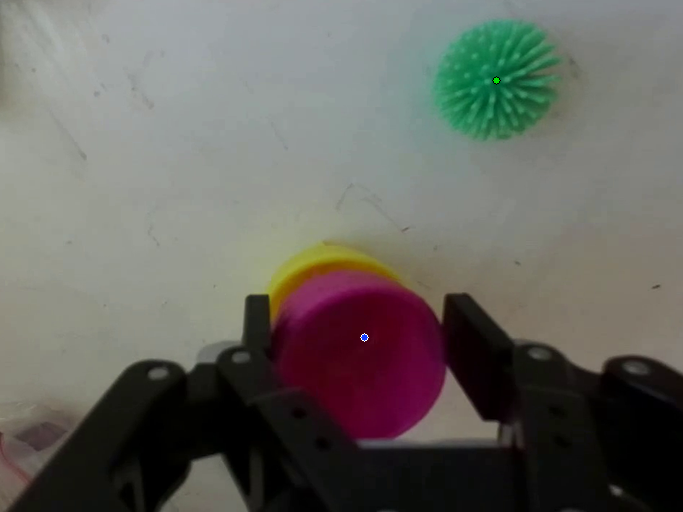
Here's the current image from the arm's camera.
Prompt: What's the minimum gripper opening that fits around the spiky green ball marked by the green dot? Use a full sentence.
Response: To grasp the spiky green ball marked by the green dot, the gripper must open about 40 millimetres.

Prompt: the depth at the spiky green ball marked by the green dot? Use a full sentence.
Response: The depth at the spiky green ball marked by the green dot is 172 millimetres.

